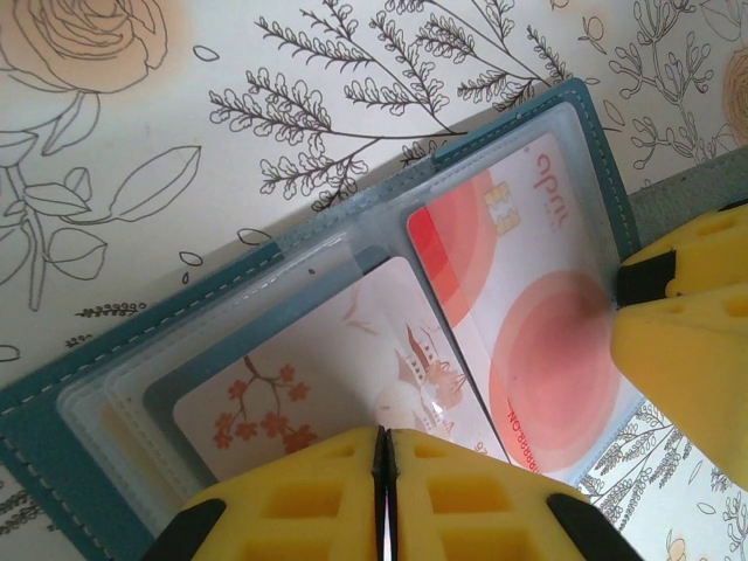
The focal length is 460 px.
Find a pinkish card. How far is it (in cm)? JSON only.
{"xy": [367, 359], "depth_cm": 9.6}
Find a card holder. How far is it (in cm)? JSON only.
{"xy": [99, 449], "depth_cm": 7.9}
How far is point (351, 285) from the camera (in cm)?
9.4
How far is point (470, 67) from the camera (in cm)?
11.7
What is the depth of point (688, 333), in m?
0.090
